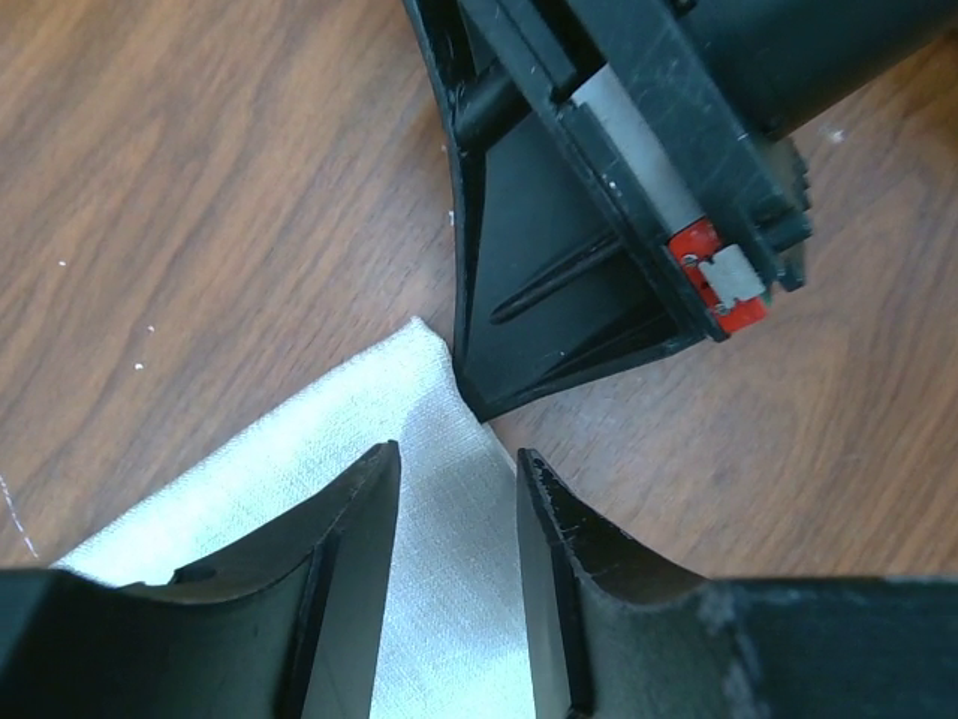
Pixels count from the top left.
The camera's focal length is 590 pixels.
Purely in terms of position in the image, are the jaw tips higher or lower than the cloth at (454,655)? higher
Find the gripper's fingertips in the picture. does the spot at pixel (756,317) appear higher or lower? higher
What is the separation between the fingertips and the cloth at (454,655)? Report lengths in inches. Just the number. 2.7
